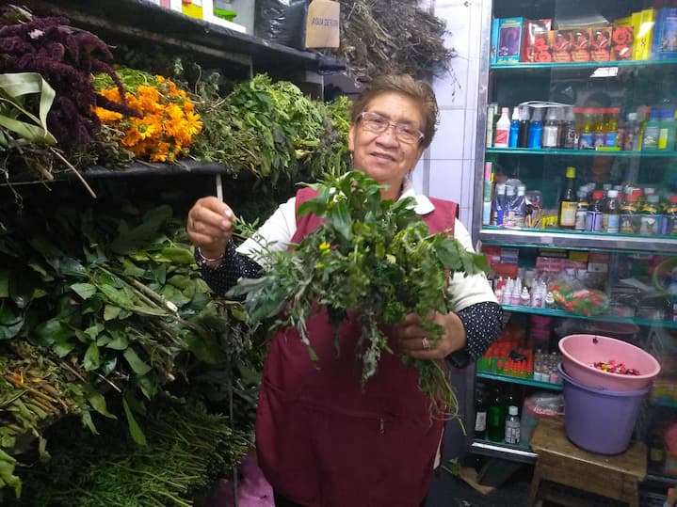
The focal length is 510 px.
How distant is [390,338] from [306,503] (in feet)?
1.79

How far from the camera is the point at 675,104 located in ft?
7.83

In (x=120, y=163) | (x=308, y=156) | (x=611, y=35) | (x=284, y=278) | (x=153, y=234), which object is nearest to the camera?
(x=284, y=278)

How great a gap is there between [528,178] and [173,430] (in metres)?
2.31

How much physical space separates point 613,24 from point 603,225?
3.26ft

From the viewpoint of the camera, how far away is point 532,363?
2.86 m

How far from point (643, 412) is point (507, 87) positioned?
6.13 ft

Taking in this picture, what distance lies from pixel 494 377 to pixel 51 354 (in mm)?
2357

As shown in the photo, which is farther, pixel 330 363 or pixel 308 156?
pixel 308 156

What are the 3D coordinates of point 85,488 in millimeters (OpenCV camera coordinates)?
(-641, 595, 1279)

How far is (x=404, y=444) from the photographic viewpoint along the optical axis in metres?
1.31

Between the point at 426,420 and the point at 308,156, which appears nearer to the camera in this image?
the point at 426,420

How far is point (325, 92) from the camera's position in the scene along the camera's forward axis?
2.84 m

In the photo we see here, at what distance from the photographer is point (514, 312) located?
2951mm

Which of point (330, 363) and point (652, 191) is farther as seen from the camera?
point (652, 191)

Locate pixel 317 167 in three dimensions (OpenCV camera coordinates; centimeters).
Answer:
(-9, -36, 215)

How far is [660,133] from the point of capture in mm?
2420

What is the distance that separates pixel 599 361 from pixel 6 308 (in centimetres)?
259

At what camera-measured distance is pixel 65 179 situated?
3.40ft

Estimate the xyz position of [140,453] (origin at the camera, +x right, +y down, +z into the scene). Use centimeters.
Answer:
(-55, 56, 140)

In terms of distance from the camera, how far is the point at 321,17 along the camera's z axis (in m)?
2.12

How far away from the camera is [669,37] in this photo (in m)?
2.32

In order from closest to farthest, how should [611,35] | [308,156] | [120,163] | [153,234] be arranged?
[120,163] < [153,234] < [308,156] < [611,35]
